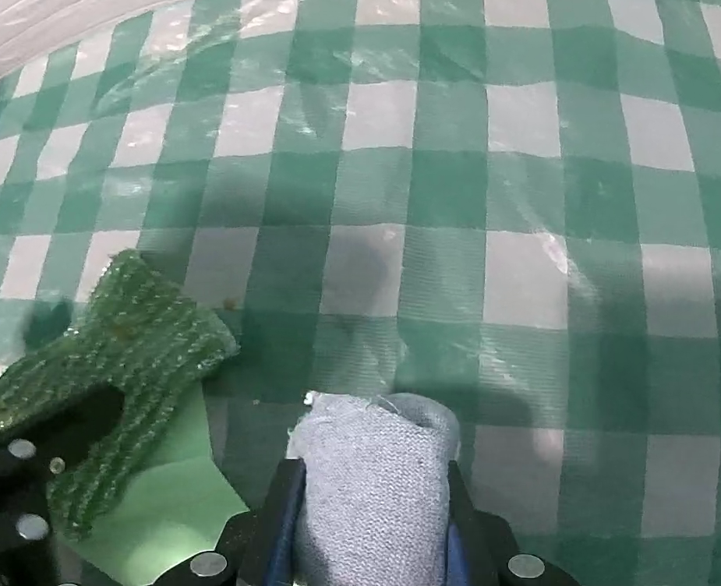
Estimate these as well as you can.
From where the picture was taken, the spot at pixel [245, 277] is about 18 centimetres away.
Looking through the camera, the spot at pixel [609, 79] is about 17 centimetres away.
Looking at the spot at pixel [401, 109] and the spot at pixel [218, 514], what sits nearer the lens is the spot at pixel [218, 514].
